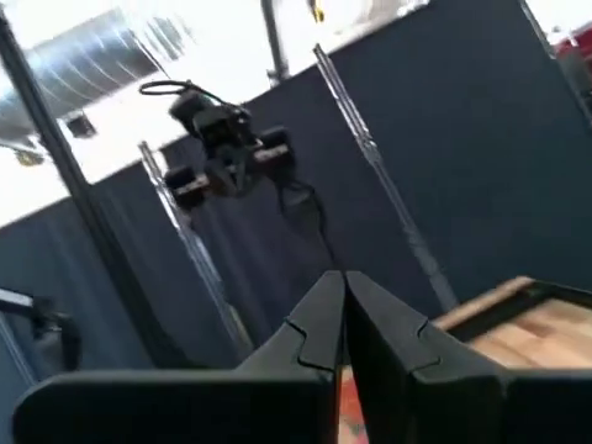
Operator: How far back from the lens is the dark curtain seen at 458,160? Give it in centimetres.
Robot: Approximately 154.2cm.
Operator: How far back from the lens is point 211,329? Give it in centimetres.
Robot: Approximately 162.7cm.
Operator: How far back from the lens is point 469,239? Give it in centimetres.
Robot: Approximately 153.5cm.
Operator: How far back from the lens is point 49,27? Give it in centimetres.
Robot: Approximately 246.1cm.
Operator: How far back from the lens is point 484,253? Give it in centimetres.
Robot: Approximately 152.8cm.
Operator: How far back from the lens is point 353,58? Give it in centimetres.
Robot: Approximately 159.6cm.
